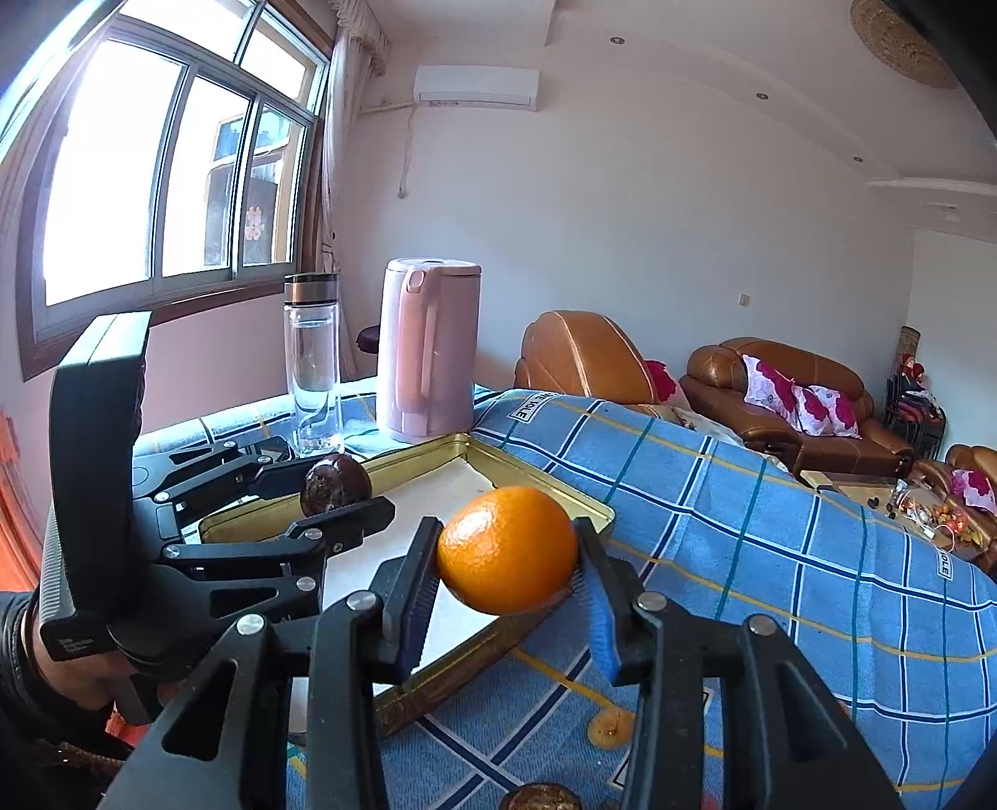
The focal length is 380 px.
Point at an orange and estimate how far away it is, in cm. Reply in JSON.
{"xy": [506, 549], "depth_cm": 9.0}
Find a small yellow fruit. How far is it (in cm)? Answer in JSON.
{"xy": [611, 728], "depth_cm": 15.5}
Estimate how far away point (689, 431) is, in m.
0.43
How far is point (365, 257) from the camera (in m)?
2.28
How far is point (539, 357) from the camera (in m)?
1.74
